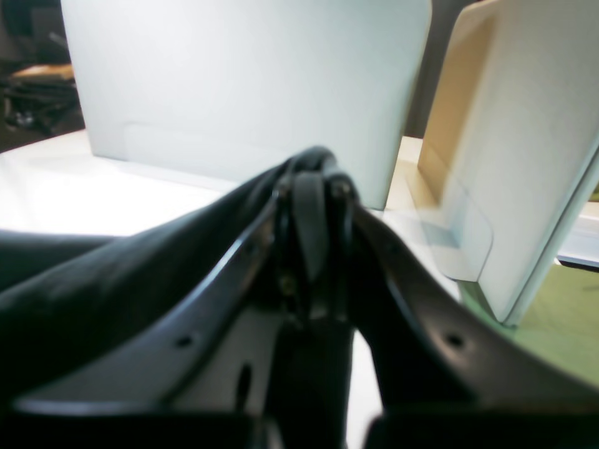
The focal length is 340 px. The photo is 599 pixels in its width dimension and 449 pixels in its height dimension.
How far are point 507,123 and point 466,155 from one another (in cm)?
14.9

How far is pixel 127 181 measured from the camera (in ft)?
2.50

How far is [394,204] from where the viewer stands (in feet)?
2.65

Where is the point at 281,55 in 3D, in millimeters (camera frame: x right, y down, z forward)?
(-34, -324, 657)

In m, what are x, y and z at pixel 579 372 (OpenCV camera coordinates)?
(0.360, 0.191, 0.410)

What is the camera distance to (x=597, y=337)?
46.9 centimetres

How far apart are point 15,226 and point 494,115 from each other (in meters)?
0.81

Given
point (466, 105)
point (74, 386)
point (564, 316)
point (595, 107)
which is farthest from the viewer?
point (466, 105)

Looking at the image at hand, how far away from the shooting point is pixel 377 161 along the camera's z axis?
70.9 cm

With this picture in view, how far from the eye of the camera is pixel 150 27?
69.1 centimetres

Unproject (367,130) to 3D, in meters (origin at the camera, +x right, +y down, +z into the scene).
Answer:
(0.138, -0.191, 0.683)

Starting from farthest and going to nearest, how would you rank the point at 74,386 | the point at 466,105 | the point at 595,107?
the point at 466,105, the point at 595,107, the point at 74,386

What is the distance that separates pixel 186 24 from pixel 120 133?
0.992 feet

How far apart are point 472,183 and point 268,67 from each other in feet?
1.49

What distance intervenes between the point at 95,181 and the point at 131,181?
66mm

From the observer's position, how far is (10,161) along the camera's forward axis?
0.78 meters

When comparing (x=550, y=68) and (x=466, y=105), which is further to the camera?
(x=466, y=105)

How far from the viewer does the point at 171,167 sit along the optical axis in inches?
32.66

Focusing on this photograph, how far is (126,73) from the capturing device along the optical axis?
74.9 centimetres

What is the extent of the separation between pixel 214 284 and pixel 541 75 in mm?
576

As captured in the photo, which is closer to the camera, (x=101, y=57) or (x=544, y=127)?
(x=544, y=127)

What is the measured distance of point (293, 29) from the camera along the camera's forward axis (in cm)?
63.2

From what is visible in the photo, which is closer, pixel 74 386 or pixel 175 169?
pixel 74 386
